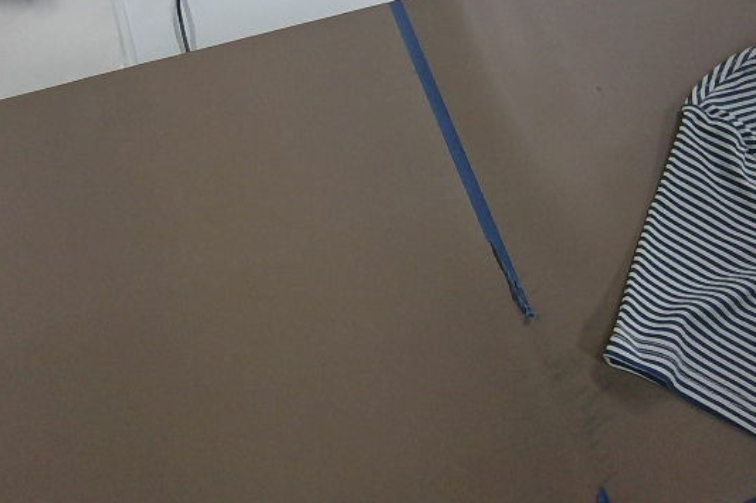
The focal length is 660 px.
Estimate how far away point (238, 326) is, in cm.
41.8
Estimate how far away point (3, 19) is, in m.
0.598
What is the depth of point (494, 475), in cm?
39.6
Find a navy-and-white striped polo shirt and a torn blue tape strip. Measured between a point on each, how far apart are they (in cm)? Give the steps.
Navy-and-white striped polo shirt: pixel (709, 319), depth ≈ 43.0 cm
Torn blue tape strip: pixel (477, 197), depth ≈ 45.6 cm
Offset in the image plane ≈ 16.7 cm
Depth offset = 45.6 - 43.0 = 2.6 cm
Distance = sqrt(offset in the image plane^2 + depth offset^2) = sqrt(16.7^2 + 2.6^2) = 16.9 cm
